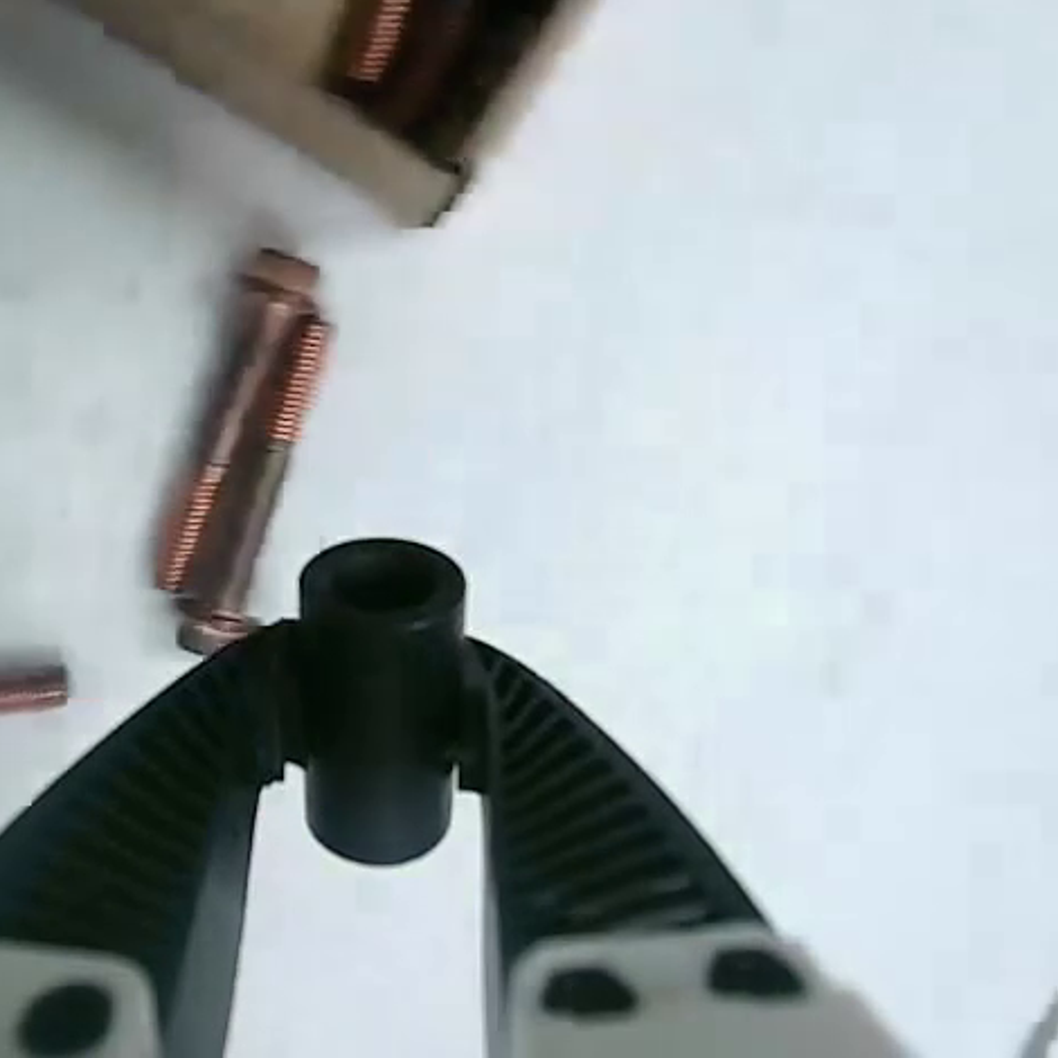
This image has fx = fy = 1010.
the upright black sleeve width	2.4cm
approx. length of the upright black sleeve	4.3cm
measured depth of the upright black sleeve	11.8cm
